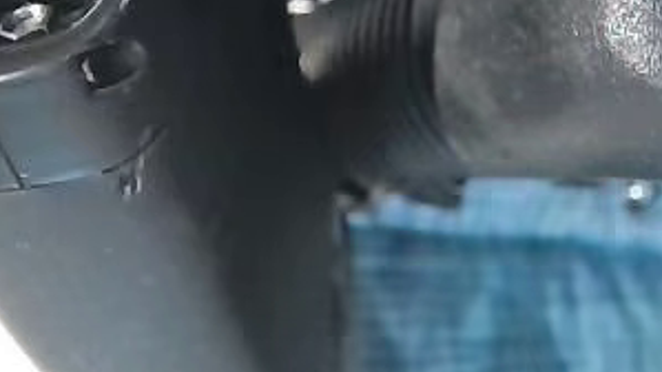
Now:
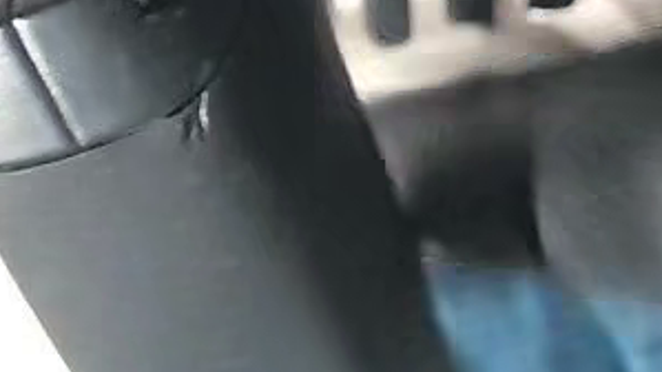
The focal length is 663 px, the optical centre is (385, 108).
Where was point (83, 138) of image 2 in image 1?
moved
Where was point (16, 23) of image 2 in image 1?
moved
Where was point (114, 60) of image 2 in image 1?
moved
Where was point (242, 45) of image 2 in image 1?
on the gripper
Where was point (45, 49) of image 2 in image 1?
moved
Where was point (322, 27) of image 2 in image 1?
on the gripper
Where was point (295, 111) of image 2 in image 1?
on the gripper
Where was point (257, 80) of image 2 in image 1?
on the gripper
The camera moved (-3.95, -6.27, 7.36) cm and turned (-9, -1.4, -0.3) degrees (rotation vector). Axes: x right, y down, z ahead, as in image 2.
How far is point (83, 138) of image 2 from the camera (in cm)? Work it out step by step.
In image 1: it moved, so can't triangulate
Depth by eye ≈ 5.7 cm
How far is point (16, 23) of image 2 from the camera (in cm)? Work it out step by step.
In image 1: it moved, so can't triangulate
Depth by eye ≈ 5.3 cm
